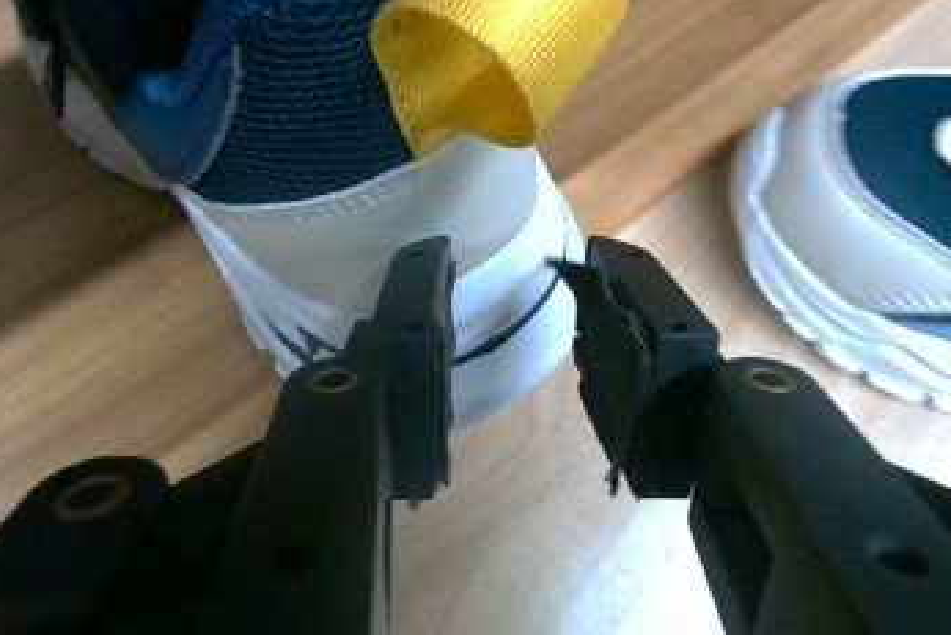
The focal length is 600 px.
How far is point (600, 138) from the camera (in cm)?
19.1
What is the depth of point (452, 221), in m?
0.123
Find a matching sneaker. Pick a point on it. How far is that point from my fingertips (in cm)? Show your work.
Where the fingertips would meet: at (504, 279), depth: about 10.8 cm
Matching sneaker: at (897, 174), depth: about 13.7 cm
Forward = object depth - fingertip depth = 13.7 - 10.8 = 2.9 cm
Right of the fingertips: about 9.2 cm
Down from the fingertips: about -2.6 cm
Distance = sqrt(forward^2 + right^2 + down^2) = sqrt(2.9^2 + 9.2^2 + (-2.6)^2) = 10.0 cm
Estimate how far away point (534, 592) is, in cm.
14.3
